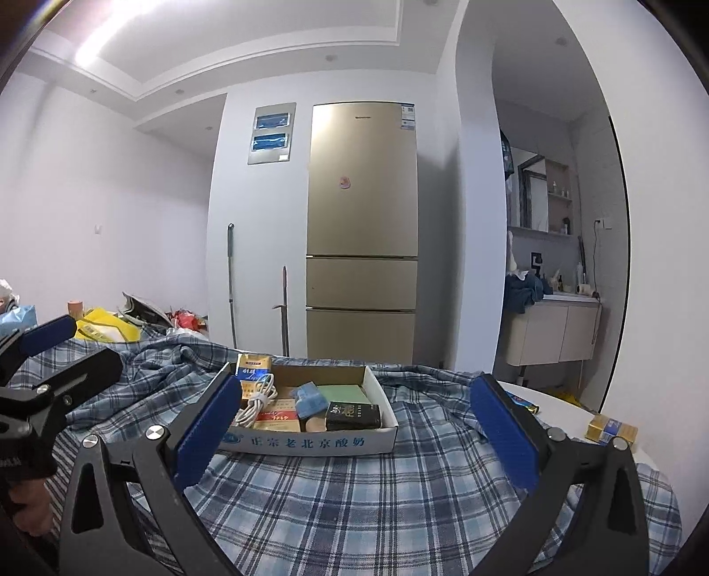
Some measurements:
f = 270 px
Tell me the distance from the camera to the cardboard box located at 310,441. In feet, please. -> 0.9 ft
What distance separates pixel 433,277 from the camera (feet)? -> 5.6 ft
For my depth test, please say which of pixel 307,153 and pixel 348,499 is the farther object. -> pixel 307,153
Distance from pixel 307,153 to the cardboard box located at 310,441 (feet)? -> 6.0 ft
